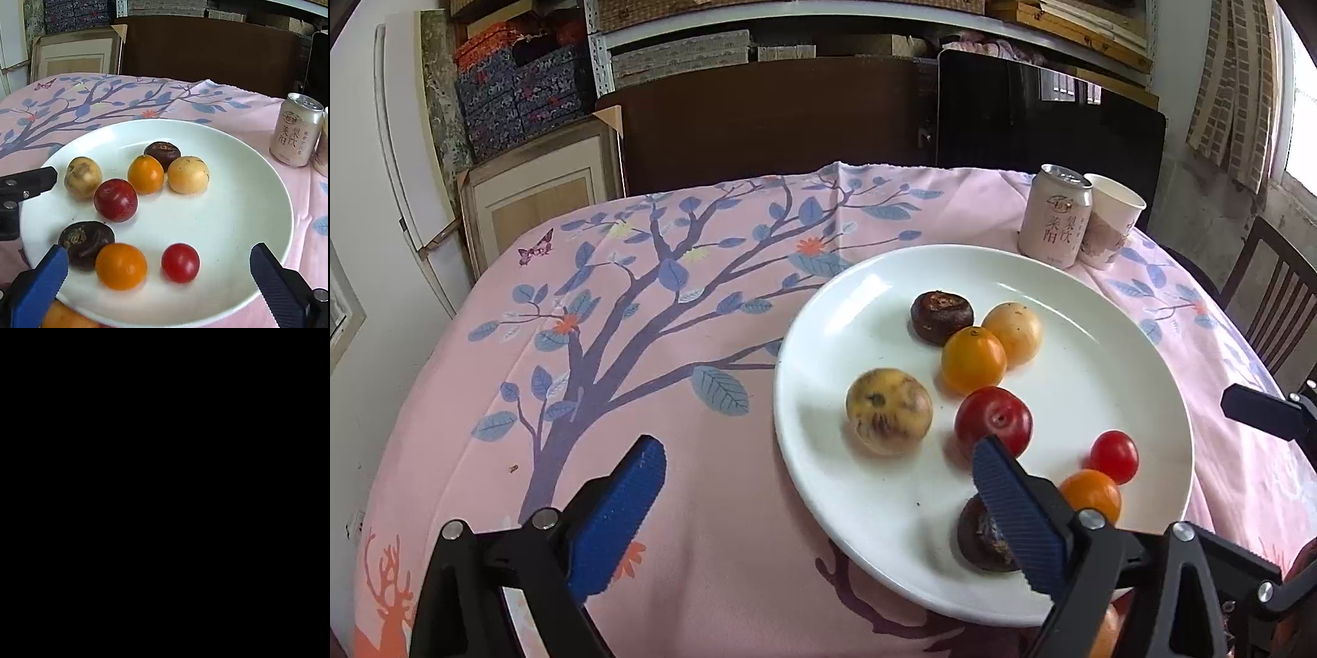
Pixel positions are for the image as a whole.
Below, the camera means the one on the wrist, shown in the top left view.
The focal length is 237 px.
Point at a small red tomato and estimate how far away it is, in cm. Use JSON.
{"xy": [181, 263], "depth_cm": 16.1}
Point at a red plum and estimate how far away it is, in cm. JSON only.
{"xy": [115, 199], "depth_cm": 19.7}
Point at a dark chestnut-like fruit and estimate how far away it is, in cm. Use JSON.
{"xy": [85, 239], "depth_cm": 17.8}
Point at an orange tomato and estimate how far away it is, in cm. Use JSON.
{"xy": [120, 266], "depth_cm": 15.1}
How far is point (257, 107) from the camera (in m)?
0.42
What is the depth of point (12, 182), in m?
0.13
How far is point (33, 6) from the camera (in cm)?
104.1
